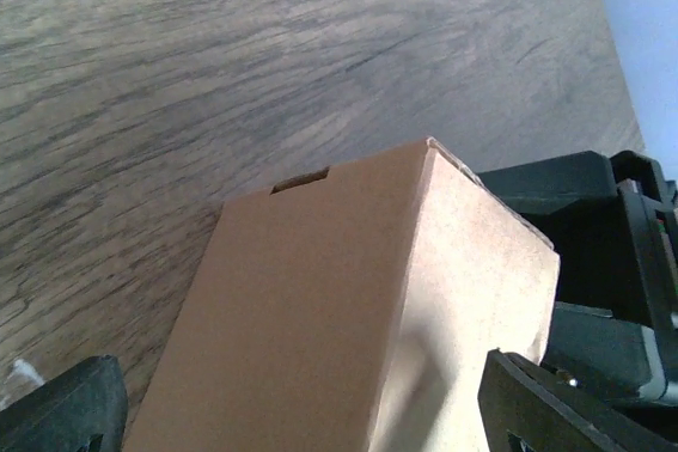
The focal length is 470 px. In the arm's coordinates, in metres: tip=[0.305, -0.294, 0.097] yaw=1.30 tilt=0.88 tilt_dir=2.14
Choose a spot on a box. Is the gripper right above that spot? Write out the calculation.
Box: at (358, 288)
Spot straight below the gripper: (303, 382)
Gap right in the image ≈ 0.010 m
Gap up in the image ≈ 0.019 m
Image right, in the arm's axes = (cos(yaw), sin(yaw)) = (cos(1.30), sin(1.30)) = (0.267, 0.964)
Image up, in the arm's axes = (-sin(yaw), cos(yaw)) = (-0.964, 0.267)
Move = gap right · image right + gap up · image up = 0.010 · (0.267, 0.964) + 0.019 · (-0.964, 0.267) = (-0.016, 0.015) m
New position = tip + move = (0.305, -0.294) + (-0.016, 0.015) = (0.289, -0.279) m
Length of the move = √((-0.016)² + 0.015²) = 0.022 m
Lined up (within 0.02 m)? 0.022 ≥ 0.02, so no
